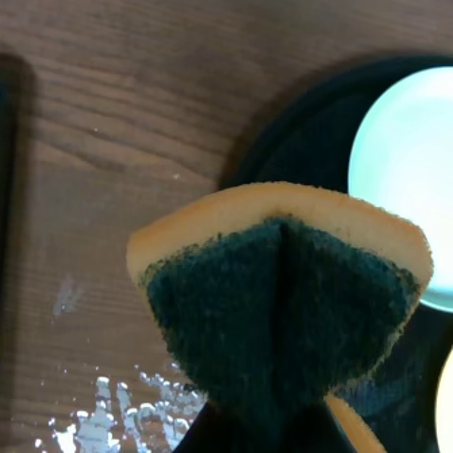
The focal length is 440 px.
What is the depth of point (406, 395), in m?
0.329
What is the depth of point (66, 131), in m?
0.298
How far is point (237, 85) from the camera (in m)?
0.326
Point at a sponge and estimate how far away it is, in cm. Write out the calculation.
Location: (280, 272)
Endpoints: (179, 361), (373, 207)
Span in the image = √((373 − 179)² + (361 − 207)²) = 248 px
True span ≈ 3.9 cm
Distance from the camera = focal length × true span / span in the image = 440 × 3.9 / 248 = 6.9 cm
